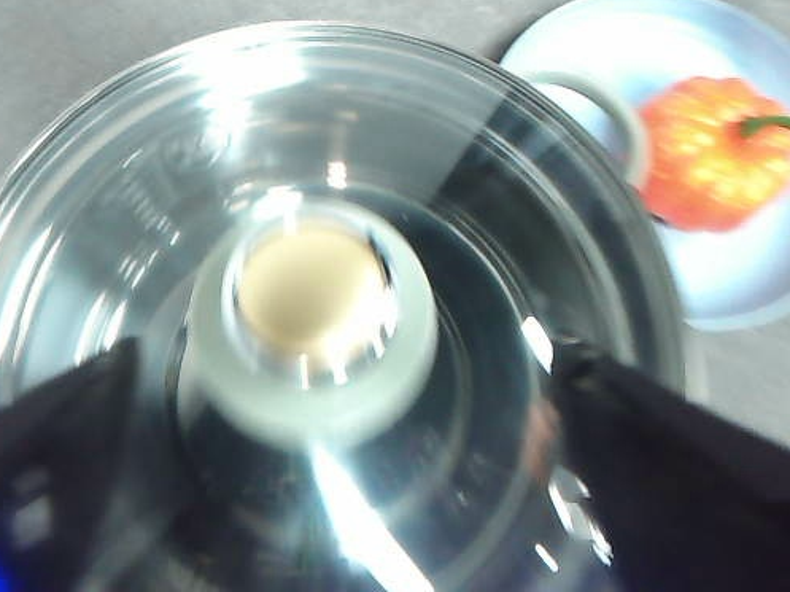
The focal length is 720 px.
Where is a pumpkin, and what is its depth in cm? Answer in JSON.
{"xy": [720, 153], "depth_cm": 34.8}
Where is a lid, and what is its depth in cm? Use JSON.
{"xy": [113, 242], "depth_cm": 29.1}
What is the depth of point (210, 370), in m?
0.19
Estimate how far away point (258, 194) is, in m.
0.31
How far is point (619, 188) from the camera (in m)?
0.26
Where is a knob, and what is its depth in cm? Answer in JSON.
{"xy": [307, 327], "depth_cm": 18.1}
